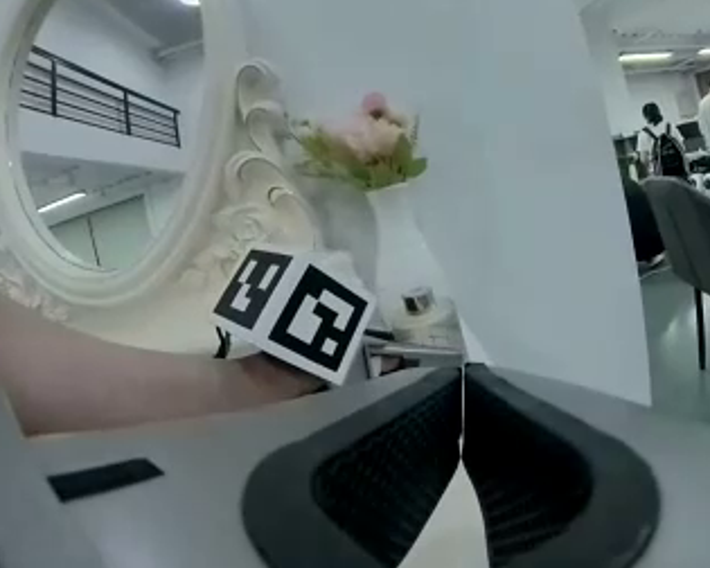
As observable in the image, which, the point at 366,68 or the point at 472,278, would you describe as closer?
the point at 366,68

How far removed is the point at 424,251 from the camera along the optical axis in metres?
0.44

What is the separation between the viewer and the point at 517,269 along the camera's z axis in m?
0.52

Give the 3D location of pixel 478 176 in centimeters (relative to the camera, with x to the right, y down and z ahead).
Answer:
(18.9, -16.4, 48.7)

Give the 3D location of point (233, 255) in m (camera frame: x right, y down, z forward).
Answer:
(-0.169, -0.035, 0.489)

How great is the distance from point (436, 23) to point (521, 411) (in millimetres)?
571

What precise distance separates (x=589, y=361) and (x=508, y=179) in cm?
39.5

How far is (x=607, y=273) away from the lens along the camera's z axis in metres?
0.53

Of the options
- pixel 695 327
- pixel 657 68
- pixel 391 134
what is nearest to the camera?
pixel 391 134

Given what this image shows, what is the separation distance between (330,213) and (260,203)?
0.10 m

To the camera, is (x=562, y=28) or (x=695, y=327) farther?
(x=695, y=327)

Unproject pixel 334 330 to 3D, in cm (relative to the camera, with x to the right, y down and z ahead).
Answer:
(-1.3, 2.9, 22.6)

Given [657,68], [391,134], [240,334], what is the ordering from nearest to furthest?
[240,334]
[391,134]
[657,68]

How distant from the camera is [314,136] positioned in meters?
0.43

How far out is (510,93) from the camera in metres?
0.46

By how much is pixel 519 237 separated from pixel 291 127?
1.277ft

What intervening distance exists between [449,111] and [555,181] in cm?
22.3

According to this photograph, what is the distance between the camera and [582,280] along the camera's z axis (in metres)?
0.53

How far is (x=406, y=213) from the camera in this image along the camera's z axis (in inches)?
17.17

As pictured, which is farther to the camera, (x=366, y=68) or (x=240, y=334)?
(x=366, y=68)

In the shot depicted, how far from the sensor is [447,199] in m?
0.49

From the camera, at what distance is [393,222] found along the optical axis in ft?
1.45

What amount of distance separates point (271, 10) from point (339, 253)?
0.38 meters
